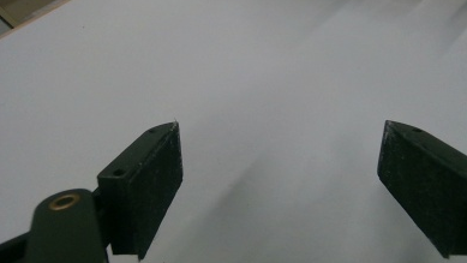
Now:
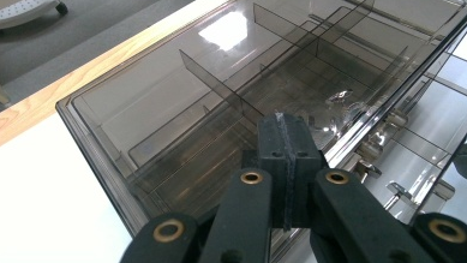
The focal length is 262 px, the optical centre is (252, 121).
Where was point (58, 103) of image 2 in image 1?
out of view
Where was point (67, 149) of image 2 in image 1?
out of view
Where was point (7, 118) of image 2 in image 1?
out of view
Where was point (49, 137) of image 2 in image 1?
out of view
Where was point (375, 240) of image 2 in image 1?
on the gripper
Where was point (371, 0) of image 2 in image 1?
out of view
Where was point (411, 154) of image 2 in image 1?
out of view
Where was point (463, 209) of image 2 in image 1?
out of view
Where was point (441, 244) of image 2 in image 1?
on the gripper
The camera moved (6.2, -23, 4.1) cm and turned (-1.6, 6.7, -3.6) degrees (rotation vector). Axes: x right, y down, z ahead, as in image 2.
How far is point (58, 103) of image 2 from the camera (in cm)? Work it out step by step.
Same point in image 1: out of view, so can't triangulate
Depth by eye ≈ 14.2 cm
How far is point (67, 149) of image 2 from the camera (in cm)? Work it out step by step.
Same point in image 1: out of view, so can't triangulate
Depth by eye ≈ 24.7 cm
